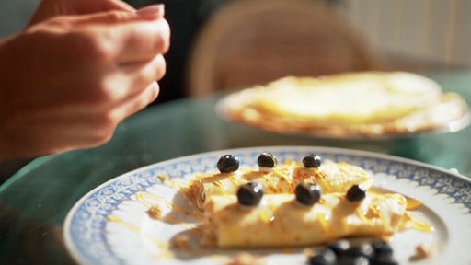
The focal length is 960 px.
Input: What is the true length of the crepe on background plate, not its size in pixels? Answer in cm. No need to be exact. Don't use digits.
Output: twenty-three centimetres
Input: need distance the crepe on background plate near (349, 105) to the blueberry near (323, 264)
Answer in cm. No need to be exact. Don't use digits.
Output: forty-three centimetres
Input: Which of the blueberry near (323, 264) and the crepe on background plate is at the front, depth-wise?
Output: the blueberry
